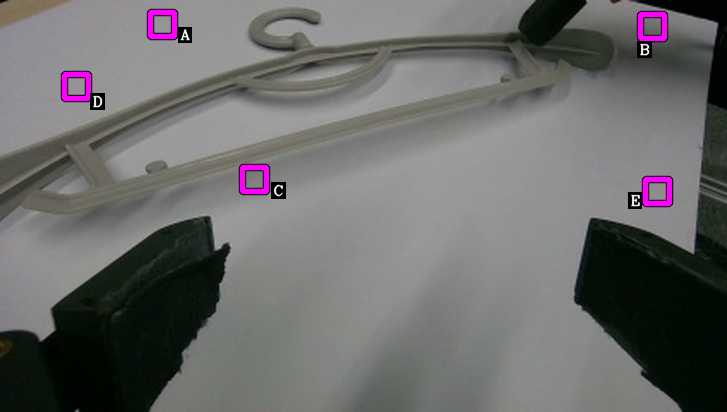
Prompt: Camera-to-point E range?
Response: 23 cm

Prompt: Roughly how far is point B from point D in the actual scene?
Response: 50 cm

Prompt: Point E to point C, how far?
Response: 25 cm

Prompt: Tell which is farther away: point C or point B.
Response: point B

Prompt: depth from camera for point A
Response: 32 cm

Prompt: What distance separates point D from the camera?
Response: 27 cm

